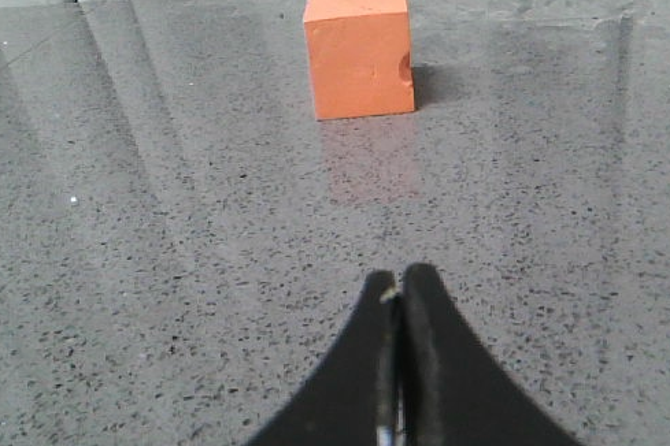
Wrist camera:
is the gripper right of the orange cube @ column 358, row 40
yes
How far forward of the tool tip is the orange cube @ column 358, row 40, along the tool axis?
~10.9 inches
